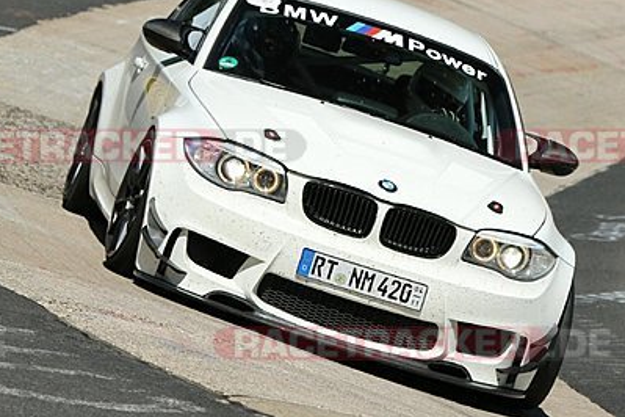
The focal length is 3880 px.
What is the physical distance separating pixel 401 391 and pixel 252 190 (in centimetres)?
109

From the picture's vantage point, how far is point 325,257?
1662 centimetres

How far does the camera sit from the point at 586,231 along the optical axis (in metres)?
28.0

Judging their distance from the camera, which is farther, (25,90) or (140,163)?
(25,90)

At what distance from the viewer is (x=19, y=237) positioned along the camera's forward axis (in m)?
19.0

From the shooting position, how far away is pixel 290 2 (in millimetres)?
19785

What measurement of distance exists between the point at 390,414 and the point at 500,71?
4.87 metres

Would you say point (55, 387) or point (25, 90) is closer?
point (55, 387)

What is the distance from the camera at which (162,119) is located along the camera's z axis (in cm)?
1780

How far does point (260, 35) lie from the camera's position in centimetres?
1942

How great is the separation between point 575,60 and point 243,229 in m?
21.2

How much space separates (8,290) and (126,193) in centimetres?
145

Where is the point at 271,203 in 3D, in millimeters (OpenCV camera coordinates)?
(-176, -24, 16839)

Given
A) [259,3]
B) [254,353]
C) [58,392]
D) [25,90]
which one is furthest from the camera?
[25,90]

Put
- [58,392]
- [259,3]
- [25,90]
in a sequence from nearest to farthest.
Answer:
1. [58,392]
2. [259,3]
3. [25,90]

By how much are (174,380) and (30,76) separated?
48.4 feet

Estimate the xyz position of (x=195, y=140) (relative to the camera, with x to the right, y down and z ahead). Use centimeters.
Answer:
(-52, -30, 1735)

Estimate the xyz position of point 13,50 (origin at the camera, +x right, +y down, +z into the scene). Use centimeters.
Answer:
(-235, -123, 3053)

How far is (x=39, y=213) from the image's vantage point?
67.7 feet

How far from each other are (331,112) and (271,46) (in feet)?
3.72

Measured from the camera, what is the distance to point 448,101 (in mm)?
19392

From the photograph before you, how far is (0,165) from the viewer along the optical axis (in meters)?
23.1
